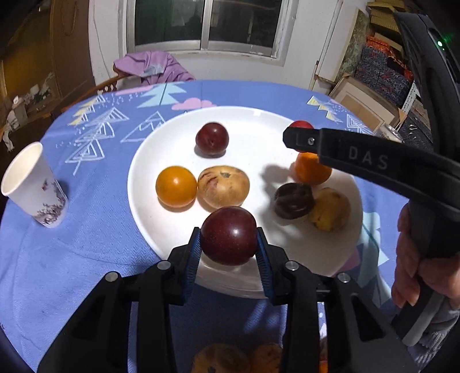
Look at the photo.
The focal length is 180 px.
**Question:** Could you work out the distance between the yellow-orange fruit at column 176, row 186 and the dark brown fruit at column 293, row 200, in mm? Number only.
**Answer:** 102

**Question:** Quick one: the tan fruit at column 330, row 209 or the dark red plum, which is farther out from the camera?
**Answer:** tan fruit

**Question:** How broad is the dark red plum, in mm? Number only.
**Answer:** 36

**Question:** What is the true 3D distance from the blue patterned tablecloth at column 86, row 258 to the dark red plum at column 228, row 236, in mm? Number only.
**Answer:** 147

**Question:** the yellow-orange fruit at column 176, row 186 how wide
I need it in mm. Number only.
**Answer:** 37

